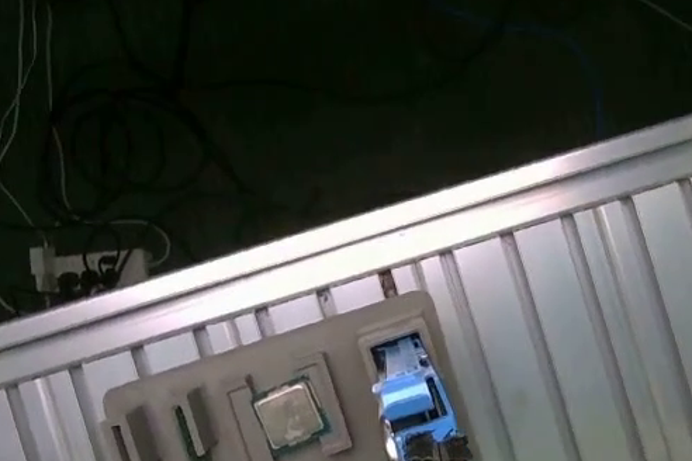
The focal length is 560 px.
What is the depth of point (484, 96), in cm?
119.0
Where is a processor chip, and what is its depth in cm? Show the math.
Location: (290, 413)
Endpoints: (278, 388), (301, 443)
Size in the image = √((301 − 278)² + (443 − 388)²) = 60 px
Real size ≈ 3.5 cm
Depth = focal length × real size / size in the image = 560 × 3.5 / 60 = 32.7 cm
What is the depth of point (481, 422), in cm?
34.5
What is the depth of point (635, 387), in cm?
35.0
